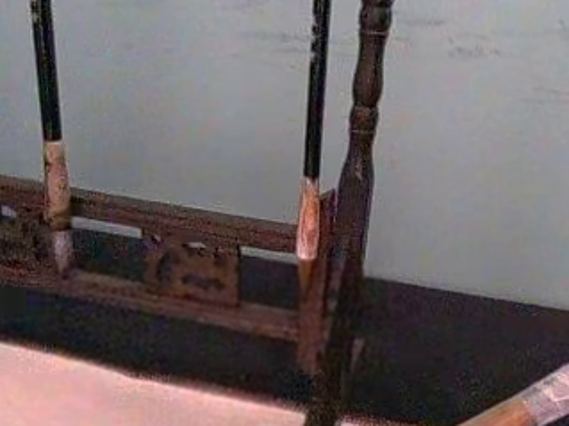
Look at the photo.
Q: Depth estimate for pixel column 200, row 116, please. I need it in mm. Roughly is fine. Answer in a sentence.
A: The camera is separated from pixel column 200, row 116 by 504 millimetres.
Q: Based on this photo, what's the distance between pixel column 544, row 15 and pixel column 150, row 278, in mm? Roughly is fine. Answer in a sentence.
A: The estimated distance from pixel column 150, row 278 to pixel column 544, row 15 is 271 millimetres.
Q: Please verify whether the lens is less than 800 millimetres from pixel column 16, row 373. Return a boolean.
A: true
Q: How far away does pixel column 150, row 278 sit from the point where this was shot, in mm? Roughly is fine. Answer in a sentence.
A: The distance between the lens and pixel column 150, row 278 is 360 millimetres.
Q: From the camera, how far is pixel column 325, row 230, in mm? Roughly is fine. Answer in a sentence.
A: The estimated depth of pixel column 325, row 230 from the camera is 311 millimetres.
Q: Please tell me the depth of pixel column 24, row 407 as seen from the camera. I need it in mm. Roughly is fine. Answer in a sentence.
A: Relative to the camera, pixel column 24, row 407 sits at a depth of 375 millimetres.
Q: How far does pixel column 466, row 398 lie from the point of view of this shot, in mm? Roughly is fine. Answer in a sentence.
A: Pixel column 466, row 398 has a depth from the camera of 380 millimetres.
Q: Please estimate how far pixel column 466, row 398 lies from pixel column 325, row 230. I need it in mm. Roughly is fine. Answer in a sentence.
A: The segment joining pixel column 466, row 398 and pixel column 325, row 230 has a length of 144 millimetres.
